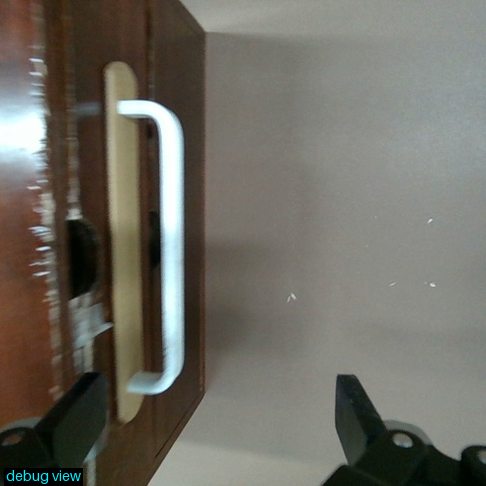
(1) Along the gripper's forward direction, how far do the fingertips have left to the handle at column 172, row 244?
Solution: Approximately 5.4 cm.
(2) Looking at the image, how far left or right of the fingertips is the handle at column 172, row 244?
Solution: 2.9 cm to the left.
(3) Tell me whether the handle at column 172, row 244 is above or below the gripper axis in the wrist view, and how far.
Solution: 5.9 cm up.
